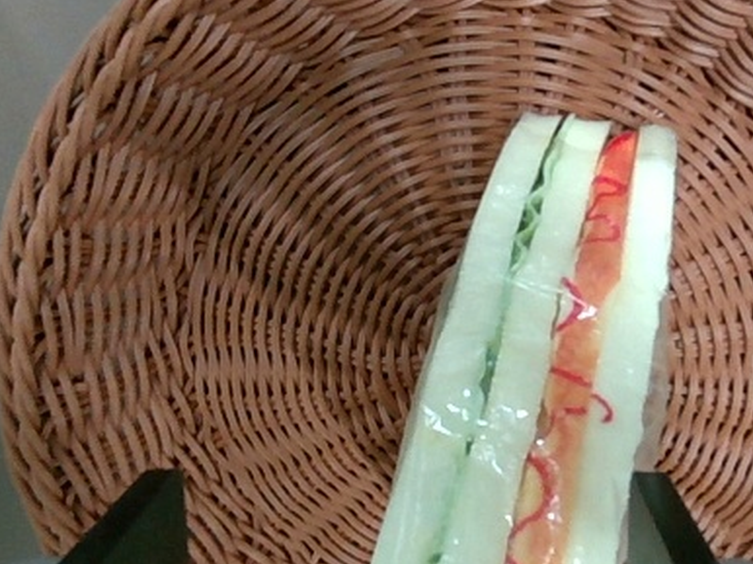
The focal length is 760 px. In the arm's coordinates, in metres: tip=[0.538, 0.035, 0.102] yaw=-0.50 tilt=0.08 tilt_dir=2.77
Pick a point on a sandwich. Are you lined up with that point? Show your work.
Sandwich: pixel (543, 404)
Going straight down, the gripper lands at: (413, 482)
Offset right in the picture: about 0.029 m
Offset up in the picture: about 0.014 m
Picture right, in the arm's axes = (cos(yaw), sin(yaw)) = (cos(-0.50), sin(-0.50)) = (0.878, -0.479)
Picture up, in the arm's axes = (-sin(yaw), cos(yaw)) = (0.479, 0.878)
Move = offset right * picture right + offset up * picture up = 0.029 * (0.878, -0.479) + 0.014 * (0.479, 0.878) = (0.032, -0.002) m
Goal = tip + move = (0.538, 0.035) + (0.032, -0.002) = (0.570, 0.033) m
Distance to move = sqrt(0.032^2 + (-0.002)^2) = 0.032 m
Lined up (within 0.02 m)? 0.032 >= 0.02, so no
